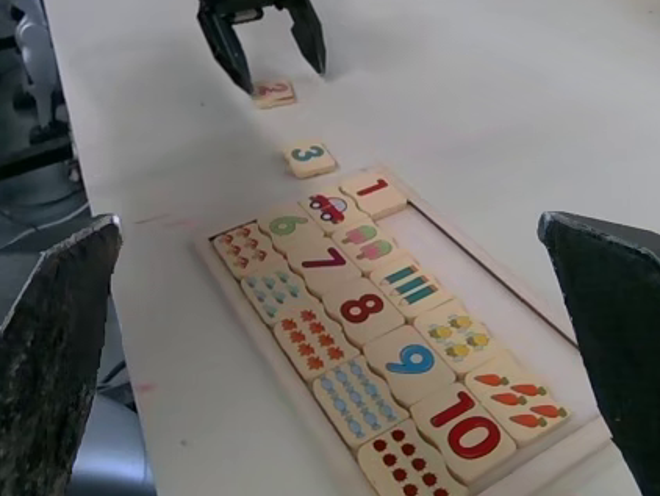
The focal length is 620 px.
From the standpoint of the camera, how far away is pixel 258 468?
0.242 m

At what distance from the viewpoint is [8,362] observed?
62 millimetres

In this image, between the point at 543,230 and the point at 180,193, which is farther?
the point at 180,193

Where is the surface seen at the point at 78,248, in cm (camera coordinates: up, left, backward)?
(0.0, 3.5, -8.3)

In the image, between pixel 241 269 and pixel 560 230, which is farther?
pixel 241 269

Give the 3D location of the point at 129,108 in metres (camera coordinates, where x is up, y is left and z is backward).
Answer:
(0.109, 0.158, -0.460)

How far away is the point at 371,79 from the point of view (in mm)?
476

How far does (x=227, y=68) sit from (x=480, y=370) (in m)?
0.302

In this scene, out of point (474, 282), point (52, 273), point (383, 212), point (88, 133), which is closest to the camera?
point (52, 273)

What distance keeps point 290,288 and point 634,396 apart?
23.1cm

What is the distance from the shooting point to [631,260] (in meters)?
0.082

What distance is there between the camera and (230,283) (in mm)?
313

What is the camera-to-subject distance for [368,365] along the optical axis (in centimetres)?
27.4

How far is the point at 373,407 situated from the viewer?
0.257 metres

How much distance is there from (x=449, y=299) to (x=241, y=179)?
157 millimetres

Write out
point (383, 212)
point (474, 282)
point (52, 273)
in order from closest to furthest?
point (52, 273)
point (474, 282)
point (383, 212)

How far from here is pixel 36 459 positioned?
0.069 m

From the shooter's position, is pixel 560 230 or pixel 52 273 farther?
pixel 560 230

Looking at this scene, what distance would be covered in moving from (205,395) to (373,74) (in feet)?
1.005

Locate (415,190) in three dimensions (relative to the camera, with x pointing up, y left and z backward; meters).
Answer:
(0.035, -0.050, -0.367)

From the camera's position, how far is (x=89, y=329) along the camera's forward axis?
0.086 metres

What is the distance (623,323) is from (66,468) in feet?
0.246

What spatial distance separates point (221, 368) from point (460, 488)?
111 mm
